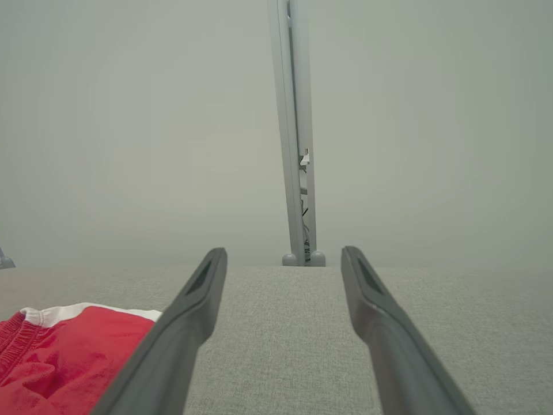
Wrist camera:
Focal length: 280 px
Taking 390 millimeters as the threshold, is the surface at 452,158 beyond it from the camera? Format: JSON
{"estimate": true}
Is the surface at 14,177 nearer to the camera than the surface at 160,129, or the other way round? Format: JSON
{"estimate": "surface at 160,129"}
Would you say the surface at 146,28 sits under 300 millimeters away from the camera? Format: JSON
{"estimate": false}
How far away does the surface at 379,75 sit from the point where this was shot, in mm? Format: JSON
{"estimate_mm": 580}
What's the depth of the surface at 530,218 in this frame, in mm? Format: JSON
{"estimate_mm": 605}
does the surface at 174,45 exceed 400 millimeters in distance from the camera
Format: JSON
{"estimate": true}
